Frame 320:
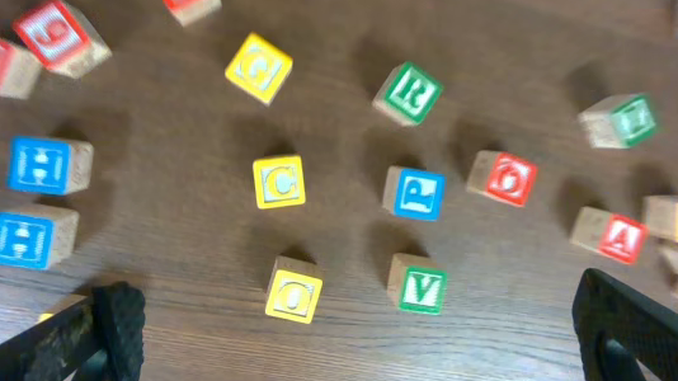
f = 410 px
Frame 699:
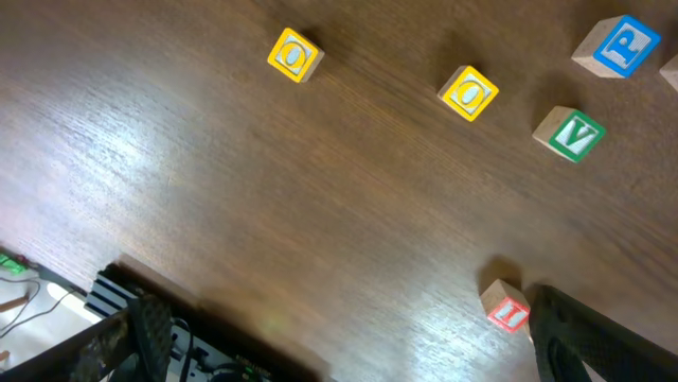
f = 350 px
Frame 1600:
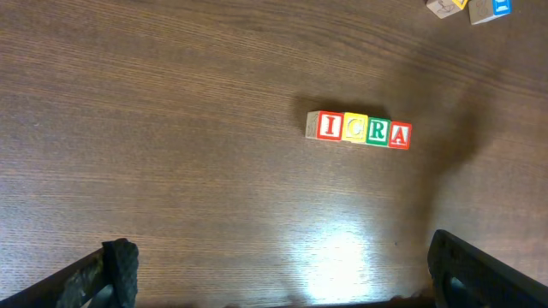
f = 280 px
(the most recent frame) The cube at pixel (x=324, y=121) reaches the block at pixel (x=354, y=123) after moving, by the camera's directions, 3.5 cm to the right, 0.2 cm down and 1.0 cm forward.
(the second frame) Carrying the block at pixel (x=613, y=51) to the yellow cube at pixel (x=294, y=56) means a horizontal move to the left in the frame.
